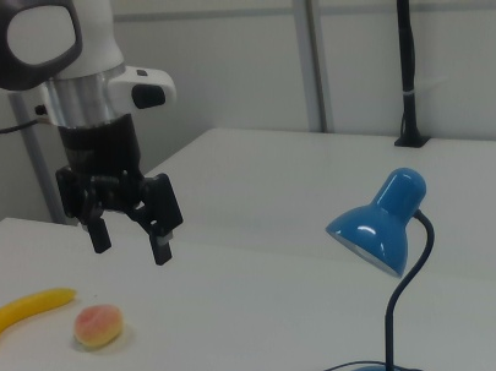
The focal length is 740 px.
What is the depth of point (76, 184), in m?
0.837
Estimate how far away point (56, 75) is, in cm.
70.9
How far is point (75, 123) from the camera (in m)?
0.734
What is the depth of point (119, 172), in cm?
78.3
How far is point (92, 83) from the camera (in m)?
0.719
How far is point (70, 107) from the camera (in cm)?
72.5
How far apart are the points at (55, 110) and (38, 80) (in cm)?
7.5
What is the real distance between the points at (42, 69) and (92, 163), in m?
0.130
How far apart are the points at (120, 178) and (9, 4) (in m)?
0.214
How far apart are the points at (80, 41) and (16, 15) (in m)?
0.076
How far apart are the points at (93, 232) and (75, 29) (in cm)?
25.6
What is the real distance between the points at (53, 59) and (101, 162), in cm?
13.1
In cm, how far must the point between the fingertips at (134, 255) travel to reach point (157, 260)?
4.8
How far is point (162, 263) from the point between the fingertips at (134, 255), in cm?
5.0
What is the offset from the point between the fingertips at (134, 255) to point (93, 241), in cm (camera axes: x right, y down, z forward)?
-4.8, -1.6, 0.4
